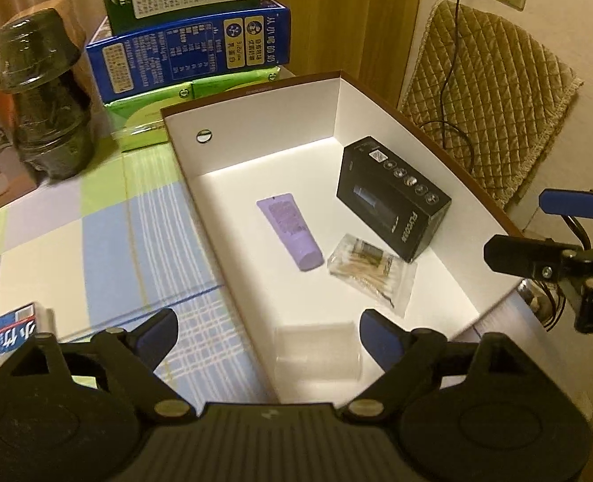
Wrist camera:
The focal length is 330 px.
Quick one: the spot at pixel 162,202 or the spot at pixel 62,458, which is farther out from the camera?
Answer: Probably the spot at pixel 162,202.
Quick one: the spot at pixel 371,87 or the spot at pixel 30,88, which is farther out from the camera?
Answer: Probably the spot at pixel 371,87.
Quick one: the spot at pixel 301,132 or the spot at pixel 399,154, which is farther out from the camera?
Answer: Probably the spot at pixel 301,132.
What depth would a depth sensor at the camera report for the spot at pixel 180,72? Use centimeters.
Answer: About 39.4 cm.
Please compute the straight-line distance between the spot at pixel 371,87 and the spot at pixel 62,458. Use centimeters.
Answer: Straight line: 101.0 cm.
